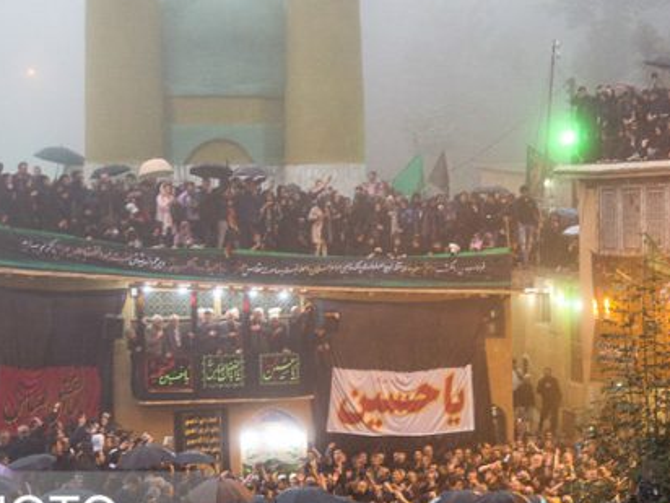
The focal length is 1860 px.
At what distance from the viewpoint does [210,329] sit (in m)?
33.6

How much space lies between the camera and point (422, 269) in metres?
35.0

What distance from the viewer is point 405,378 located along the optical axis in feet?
113

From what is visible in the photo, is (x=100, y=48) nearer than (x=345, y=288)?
No

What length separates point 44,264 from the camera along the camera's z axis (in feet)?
103

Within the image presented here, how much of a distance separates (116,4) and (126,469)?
21.5m

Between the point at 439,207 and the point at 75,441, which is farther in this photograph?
the point at 439,207

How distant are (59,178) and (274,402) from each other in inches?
225

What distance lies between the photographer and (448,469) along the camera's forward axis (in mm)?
27367

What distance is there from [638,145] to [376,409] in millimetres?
6802

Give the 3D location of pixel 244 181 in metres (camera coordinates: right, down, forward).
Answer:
(-1.68, -1.31, 34.83)

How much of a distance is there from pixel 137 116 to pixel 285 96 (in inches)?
144

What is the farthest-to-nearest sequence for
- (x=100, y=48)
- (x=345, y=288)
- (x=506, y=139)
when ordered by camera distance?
(x=506, y=139) → (x=100, y=48) → (x=345, y=288)

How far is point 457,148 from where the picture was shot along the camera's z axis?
78.3 meters

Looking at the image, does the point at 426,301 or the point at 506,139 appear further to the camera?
the point at 506,139

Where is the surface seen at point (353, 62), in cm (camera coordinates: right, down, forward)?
(45, -450, 4433)

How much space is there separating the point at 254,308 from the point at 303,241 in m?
1.53

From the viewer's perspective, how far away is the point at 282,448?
3460 cm

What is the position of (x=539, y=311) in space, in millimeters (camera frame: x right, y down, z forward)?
(4307, 1271, 39070)

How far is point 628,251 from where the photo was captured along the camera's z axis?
33104 mm

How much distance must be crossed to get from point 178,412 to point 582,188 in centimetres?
854

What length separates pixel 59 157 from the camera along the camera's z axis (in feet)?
124

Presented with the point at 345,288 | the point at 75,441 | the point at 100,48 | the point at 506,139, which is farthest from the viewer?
the point at 506,139
